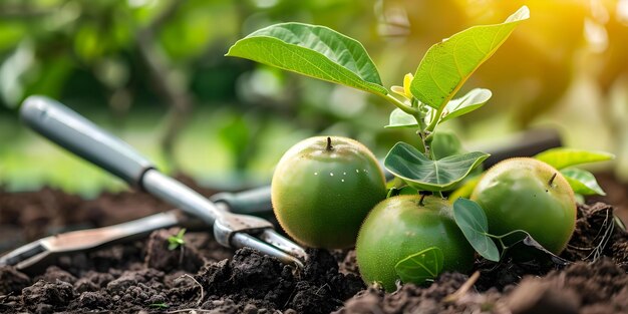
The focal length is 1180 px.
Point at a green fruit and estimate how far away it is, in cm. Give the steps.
Location: (326, 191)
Edges: (290, 235), (362, 144)
Size in the image = √((362 - 290)² + (235 - 144)²) = 116 px
Real size ≈ 7.0 cm
Depth = focal length · real size / size in the image = 1180 · 7.0 / 116 = 71.2 cm
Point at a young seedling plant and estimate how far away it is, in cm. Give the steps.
Location: (428, 163)
Edges: (305, 24), (555, 253)
Size in the image = √((555 - 305)² + (253 - 24)²) = 339 px
Real size ≈ 19.7 cm
Depth = focal length · real size / size in the image = 1180 · 19.7 / 339 = 68.6 cm
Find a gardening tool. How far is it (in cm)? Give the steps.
Location: (152, 179)
Edges: (22, 104), (301, 263)
Size in the image = √((301 - 22)² + (263 - 104)²) = 321 px
Real size ≈ 25.8 cm
Depth = focal length · real size / size in the image = 1180 · 25.8 / 321 = 94.8 cm
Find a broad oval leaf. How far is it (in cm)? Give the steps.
Location: (312, 53)
Edges: (240, 39), (378, 73)
Size in the image = √((378 - 240)² + (73 - 39)²) = 142 px
Real size ≈ 8.4 cm
Depth = focal length · real size / size in the image = 1180 · 8.4 / 142 = 69.8 cm
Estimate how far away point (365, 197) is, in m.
0.716
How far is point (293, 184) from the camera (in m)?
0.712
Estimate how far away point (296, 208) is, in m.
0.714
